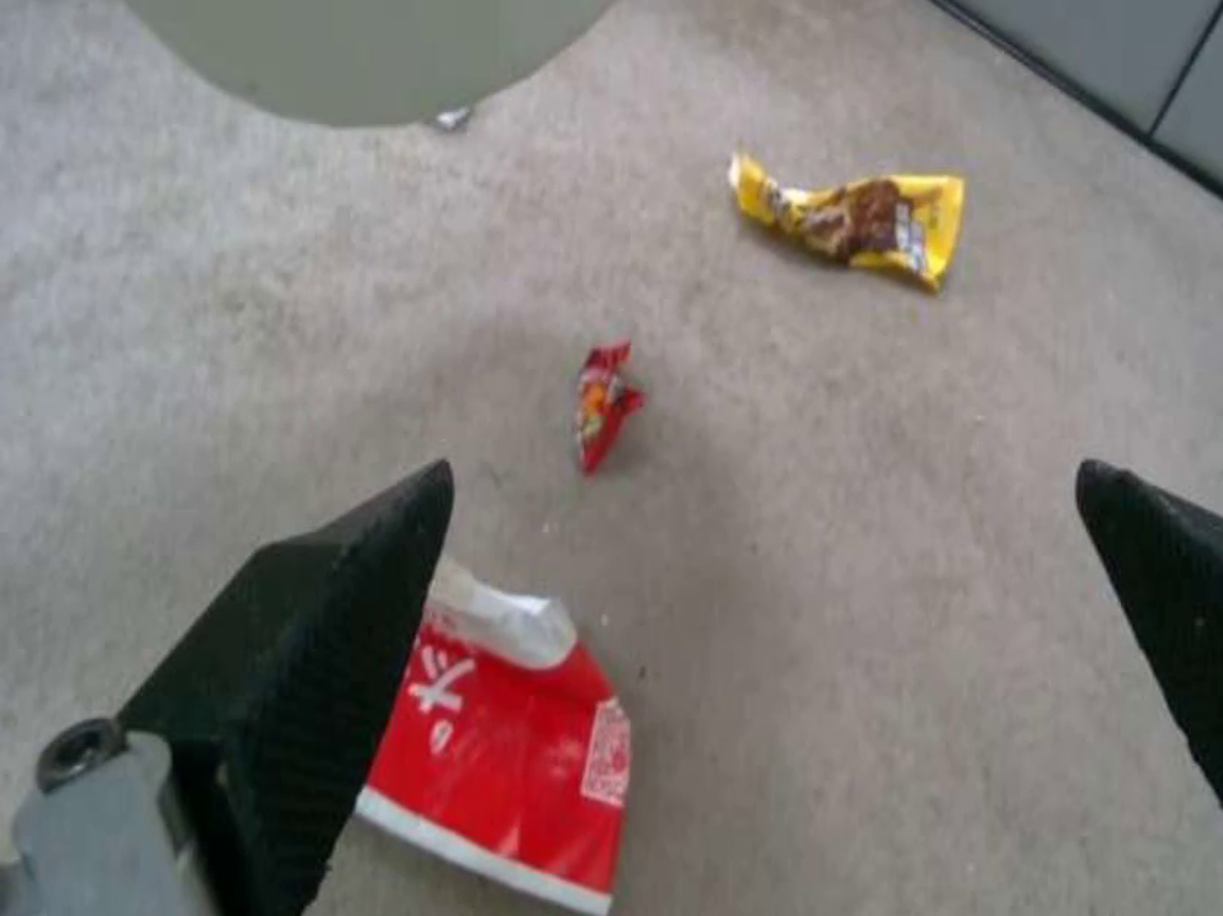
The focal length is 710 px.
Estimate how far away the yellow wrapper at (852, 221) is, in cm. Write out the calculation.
Real span ~ 18.7 cm
Edges: (741, 210), (956, 233)
Apparent span = sqrt((956 - 741)**2 + (233 - 210)**2) = 216 px
Distance from the camera = focal length * real span / apparent span = 710 * 18.7 / 216 = 61.5 cm
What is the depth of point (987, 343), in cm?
59.5
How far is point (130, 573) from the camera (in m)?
0.315
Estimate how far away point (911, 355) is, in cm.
55.7
